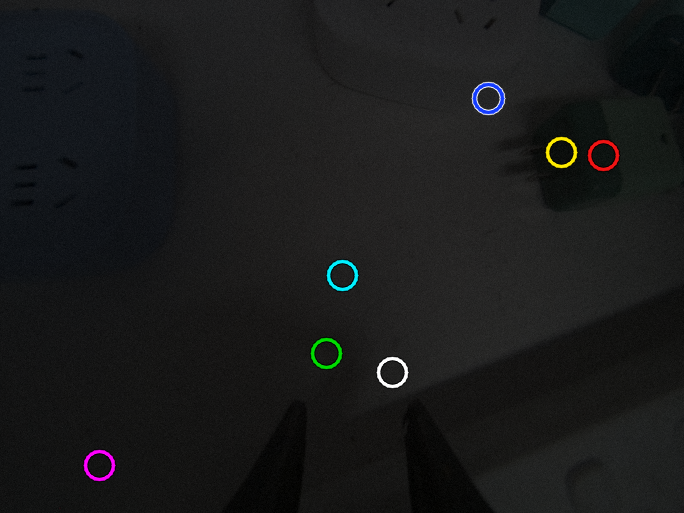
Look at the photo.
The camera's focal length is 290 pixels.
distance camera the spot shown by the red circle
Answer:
~0.111 metres.
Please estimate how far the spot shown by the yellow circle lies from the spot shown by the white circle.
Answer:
~0.116 metres.
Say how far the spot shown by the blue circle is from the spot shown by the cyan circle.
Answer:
~0.103 metres.
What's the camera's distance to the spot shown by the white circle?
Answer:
~0.126 metres.
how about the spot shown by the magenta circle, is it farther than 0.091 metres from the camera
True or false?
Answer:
True.
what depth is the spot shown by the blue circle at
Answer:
~0.131 metres.
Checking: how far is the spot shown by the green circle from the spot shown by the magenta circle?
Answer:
~0.099 metres.
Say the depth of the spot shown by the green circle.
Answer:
~0.127 metres.
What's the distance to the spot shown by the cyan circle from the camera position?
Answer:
~0.130 metres.
